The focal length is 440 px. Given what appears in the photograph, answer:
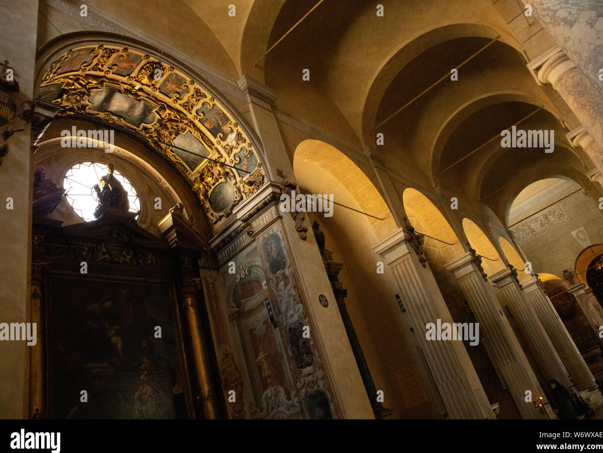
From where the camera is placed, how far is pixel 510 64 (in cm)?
1238

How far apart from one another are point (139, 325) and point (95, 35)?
4.07 m

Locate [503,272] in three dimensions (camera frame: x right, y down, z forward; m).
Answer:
(7.00, 1.60, 15.07)

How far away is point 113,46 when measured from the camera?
608cm

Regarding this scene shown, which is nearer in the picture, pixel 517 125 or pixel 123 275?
pixel 123 275

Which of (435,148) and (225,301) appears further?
(435,148)

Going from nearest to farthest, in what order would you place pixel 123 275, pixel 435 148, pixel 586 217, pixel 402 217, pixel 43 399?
1. pixel 43 399
2. pixel 123 275
3. pixel 402 217
4. pixel 435 148
5. pixel 586 217

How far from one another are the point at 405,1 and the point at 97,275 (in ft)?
28.8

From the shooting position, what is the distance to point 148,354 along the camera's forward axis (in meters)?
6.43

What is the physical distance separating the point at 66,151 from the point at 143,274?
7.57 ft

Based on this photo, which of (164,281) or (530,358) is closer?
(164,281)

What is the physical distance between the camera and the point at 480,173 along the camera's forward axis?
53.3 ft

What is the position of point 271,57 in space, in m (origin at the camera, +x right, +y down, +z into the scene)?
(-0.65, -3.66, 9.48)

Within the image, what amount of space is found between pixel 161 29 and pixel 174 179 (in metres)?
2.59

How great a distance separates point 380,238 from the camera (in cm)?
1017

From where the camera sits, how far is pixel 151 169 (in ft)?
26.4

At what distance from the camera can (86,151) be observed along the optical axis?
23.9 feet

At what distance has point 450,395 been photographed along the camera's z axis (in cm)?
849

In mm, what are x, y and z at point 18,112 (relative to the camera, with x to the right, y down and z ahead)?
(-2590, -1040, 4031)

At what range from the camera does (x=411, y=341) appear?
930 centimetres

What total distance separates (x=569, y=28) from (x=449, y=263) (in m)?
9.39

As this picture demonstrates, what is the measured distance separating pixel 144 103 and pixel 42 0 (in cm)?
216

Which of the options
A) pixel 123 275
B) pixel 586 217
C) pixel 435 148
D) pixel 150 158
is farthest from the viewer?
pixel 586 217
